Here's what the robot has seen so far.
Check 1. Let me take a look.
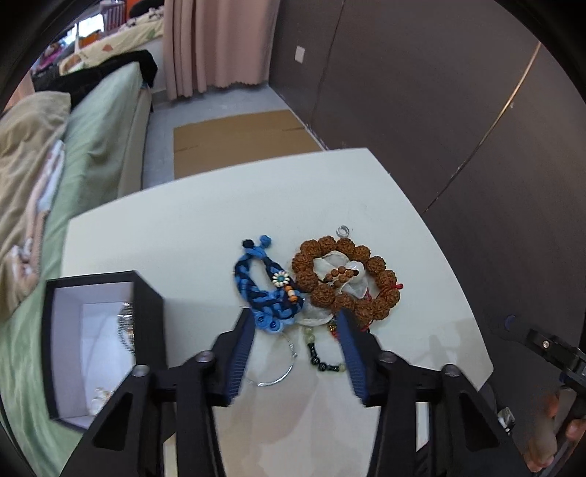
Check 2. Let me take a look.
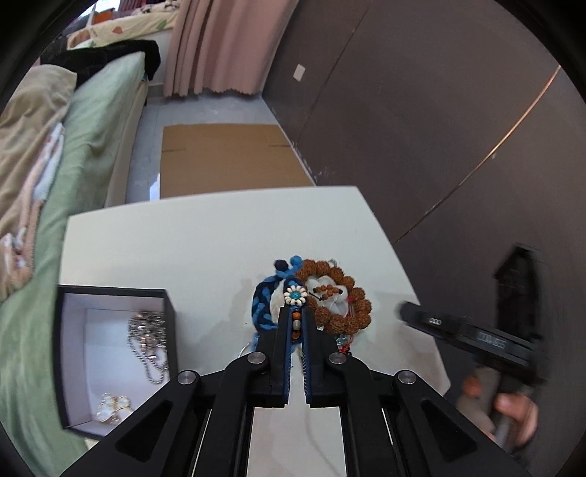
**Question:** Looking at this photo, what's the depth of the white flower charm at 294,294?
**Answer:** ~14.0 cm

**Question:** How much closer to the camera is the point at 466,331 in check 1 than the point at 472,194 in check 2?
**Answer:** 24.4 cm

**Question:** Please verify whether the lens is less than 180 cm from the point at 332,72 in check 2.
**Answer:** Yep

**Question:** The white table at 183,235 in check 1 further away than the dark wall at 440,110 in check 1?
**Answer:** Nope

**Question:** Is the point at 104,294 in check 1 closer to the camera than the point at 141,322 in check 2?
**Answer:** Yep

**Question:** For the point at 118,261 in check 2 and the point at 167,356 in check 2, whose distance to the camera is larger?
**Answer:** The point at 118,261 in check 2

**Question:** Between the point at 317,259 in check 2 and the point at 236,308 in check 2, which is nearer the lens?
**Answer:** The point at 236,308 in check 2

